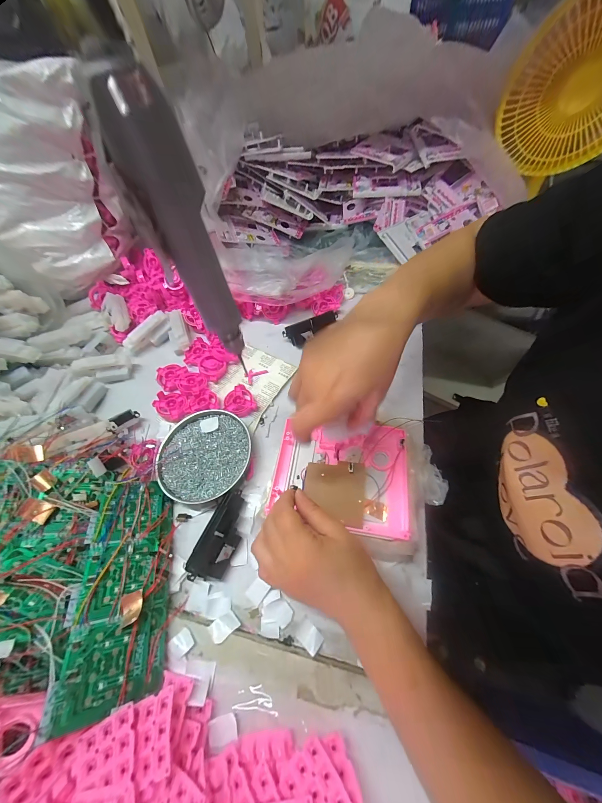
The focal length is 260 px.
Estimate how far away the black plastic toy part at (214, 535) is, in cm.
32.9
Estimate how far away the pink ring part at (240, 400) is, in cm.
43.1
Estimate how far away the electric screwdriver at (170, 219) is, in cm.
19.5
